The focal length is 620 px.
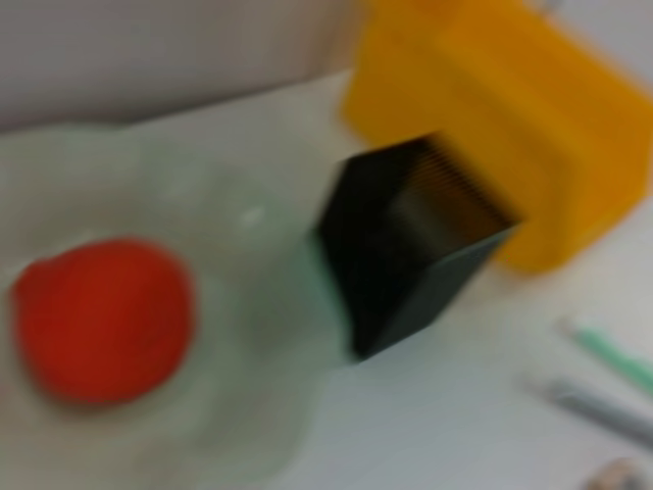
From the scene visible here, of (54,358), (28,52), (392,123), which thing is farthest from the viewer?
(392,123)

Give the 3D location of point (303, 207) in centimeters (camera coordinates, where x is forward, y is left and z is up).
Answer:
(45.4, 1.2, 2.9)

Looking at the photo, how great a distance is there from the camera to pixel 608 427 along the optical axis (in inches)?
16.26

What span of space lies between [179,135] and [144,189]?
8.4 cm

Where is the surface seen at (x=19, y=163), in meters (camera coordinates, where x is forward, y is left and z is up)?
(0.357, 0.170, 0.048)

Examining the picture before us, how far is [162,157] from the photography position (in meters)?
0.393

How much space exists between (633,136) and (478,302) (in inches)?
6.74

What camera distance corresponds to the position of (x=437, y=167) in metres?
0.372

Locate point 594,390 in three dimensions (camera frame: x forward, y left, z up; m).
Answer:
(0.435, -0.190, -0.099)

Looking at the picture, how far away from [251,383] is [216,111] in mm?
235

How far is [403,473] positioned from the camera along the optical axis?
13.76 inches

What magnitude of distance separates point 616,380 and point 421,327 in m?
0.155

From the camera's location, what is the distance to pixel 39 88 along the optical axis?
0.392 meters

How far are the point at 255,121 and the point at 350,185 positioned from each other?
0.178 m

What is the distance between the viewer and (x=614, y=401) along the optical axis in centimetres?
43.4

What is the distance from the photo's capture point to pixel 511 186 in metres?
0.410

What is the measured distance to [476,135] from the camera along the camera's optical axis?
16.27 inches

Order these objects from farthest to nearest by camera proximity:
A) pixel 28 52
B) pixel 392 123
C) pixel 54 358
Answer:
pixel 392 123 → pixel 28 52 → pixel 54 358

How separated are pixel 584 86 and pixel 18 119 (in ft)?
1.328

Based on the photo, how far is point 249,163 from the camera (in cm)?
46.5

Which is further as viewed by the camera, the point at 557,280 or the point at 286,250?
the point at 557,280

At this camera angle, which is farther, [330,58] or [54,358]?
[330,58]

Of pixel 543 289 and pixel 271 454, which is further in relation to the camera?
pixel 543 289
